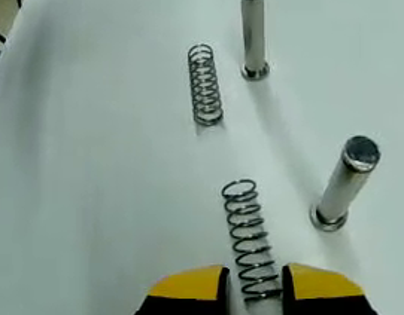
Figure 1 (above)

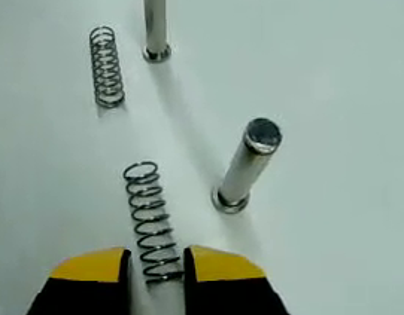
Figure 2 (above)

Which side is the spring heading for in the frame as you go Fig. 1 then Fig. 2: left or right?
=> Left.
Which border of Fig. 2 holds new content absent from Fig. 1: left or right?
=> Right.
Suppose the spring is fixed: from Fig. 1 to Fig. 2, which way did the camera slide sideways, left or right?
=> Right.
